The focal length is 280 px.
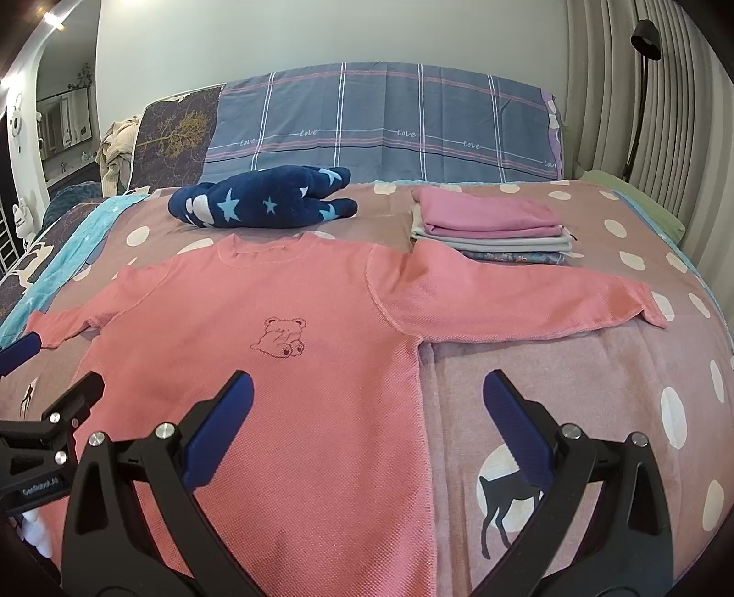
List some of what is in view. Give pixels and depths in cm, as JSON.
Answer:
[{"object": "bed", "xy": [597, 377], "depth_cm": 19.0}]

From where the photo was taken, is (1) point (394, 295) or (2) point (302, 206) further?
(2) point (302, 206)

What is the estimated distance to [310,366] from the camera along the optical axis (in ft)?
0.75

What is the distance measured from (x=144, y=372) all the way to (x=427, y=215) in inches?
14.62

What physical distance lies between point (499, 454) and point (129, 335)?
394 millimetres

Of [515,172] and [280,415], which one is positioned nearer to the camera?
[280,415]

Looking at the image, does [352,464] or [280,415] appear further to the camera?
[280,415]

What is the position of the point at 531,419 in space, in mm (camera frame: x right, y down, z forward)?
(50, 40, 70)

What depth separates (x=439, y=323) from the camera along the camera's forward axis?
26.1 centimetres

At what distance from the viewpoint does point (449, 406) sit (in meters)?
0.20

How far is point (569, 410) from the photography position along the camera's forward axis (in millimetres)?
175

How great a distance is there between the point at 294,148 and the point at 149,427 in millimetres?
990

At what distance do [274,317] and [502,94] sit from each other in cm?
123.1

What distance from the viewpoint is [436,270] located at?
300 millimetres

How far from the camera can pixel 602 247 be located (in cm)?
42.2

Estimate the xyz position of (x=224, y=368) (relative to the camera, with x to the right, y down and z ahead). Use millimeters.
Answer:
(-129, 68, 221)

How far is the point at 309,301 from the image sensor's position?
0.30 m

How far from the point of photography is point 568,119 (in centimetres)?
100.7
